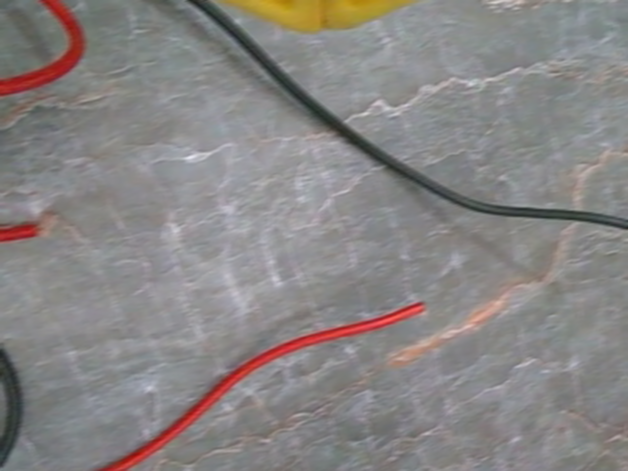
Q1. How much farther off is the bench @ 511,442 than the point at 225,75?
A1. It's 7.0 cm deeper.

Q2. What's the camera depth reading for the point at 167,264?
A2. The depth is 17.3 cm.

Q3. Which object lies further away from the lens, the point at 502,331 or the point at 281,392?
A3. The point at 502,331.

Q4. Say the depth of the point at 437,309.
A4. That's 21.5 cm.

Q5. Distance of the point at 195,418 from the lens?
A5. The point at 195,418 sits about 18.1 cm away.

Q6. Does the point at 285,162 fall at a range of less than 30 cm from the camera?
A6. Yes

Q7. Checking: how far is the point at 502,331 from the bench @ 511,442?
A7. About 4.8 cm apart.

